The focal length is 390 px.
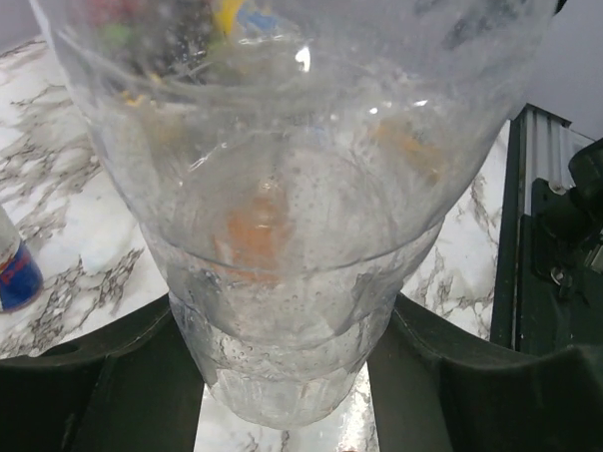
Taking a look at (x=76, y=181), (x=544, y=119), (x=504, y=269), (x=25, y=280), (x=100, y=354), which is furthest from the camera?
(x=544, y=119)

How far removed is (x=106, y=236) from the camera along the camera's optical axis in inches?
15.61

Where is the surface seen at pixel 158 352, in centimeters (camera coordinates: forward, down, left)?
(8.8, 2.9, 3.2)

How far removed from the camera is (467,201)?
1.819ft

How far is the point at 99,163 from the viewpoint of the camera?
17.63 inches

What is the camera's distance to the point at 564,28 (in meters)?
0.64

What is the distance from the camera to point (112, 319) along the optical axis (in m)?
0.35

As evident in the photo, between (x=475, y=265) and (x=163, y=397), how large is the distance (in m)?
0.47

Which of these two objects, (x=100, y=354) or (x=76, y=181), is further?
(x=76, y=181)

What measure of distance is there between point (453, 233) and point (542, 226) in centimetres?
14.7

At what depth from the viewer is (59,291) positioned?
354 millimetres

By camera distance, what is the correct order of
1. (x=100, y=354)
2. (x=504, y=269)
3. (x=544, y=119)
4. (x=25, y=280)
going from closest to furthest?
(x=100, y=354), (x=25, y=280), (x=504, y=269), (x=544, y=119)

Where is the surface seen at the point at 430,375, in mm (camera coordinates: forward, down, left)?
(65, 25, -22)

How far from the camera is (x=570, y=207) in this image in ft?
1.67

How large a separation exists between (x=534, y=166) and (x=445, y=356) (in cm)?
69.6

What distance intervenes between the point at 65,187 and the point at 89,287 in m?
0.13

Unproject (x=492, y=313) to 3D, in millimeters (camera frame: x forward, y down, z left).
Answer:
(462, 105, -229)

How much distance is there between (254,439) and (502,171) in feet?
1.76

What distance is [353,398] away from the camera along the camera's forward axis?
35.9 cm

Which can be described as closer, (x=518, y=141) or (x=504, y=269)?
(x=504, y=269)

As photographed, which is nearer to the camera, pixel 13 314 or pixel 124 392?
pixel 124 392

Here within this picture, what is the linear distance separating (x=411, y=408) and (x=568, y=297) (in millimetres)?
522

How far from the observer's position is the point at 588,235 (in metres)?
0.51
